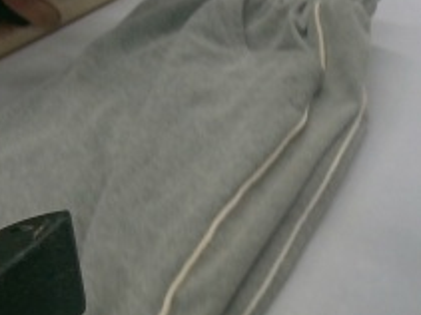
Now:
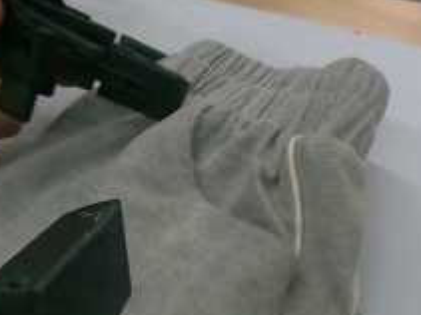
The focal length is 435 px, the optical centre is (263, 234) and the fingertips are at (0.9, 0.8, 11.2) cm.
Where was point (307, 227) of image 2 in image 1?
[329, 56]
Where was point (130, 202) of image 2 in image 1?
[197, 47]
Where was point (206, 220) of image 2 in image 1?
[255, 58]
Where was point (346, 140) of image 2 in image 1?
[357, 0]
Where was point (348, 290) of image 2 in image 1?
[359, 89]
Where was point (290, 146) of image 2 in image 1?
[316, 7]
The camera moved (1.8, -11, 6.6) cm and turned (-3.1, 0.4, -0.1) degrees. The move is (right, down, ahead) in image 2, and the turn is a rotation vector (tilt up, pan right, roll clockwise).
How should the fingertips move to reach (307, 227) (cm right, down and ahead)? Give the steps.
Same point in image 1: (329, 56)
Lens distortion: small
With the camera's turn undone = (329, 56) rotated by (3.1, -0.4, 0.1) degrees = (328, 28)
Disparity in y = 28 - 227 = -199 px
Pixels from centre = 28 - 234 = -206 px
Depth = (focal length * move down - pixels from centre * move ahead) / disparity = (435 * (-11) - (-206) * 6.6) / (-199) = (-4785 - (-1359.6)) / (-199) = -3425.4 / (-199) = 17.2 cm
Right of the camera = (x - centre x) * depth / focal length = (307 - 263) * 17.2 / 435 = 1.7 cm
Down from the camera = (y - centre y) * depth / focal length = (227 - 234) * 17.2 / 435 = -0.3 cm
From the fingertips = (right, down, depth) - fingertips = (1.7, -0.3, 17.2) - (0.9, 0.8, 11.2) = (0.8, -1.1, 6.0) cm
Is that point where the fingertips would close? no
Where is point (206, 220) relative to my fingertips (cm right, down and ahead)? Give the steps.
Same point in image 1: (255, 58)
Lens distortion: small
With the camera's turn undone = (255, 58) rotated by (3.1, -0.4, 0.1) degrees = (252, 30)
Disparity in y = 30 - 220 = -190 px
Pixels from centre = 30 - 234 = -204 px
Depth = (focal length * move down - pixels from centre * move ahead) / disparity = (435 * (-11) - (-204) * 6.6) / (-190) = (-4785 - (-1346.4)) / (-190) = -3438.6 / (-190) = 18.1 cm
Right of the camera = (x - centre x) * depth / focal length = (206 - 263) * 18.1 / 435 = -2.4 cm
Down from the camera = (y - centre y) * depth / focal length = (220 - 234) * 18.1 / 435 = -0.6 cm
From the fingertips = (right, down, depth) - fingertips = (-2.4, -0.6, 18.1) - (0.9, 0.8, 11.2) = (-3.3, -1.4, 6.9) cm
Is that point where the fingertips would close? no
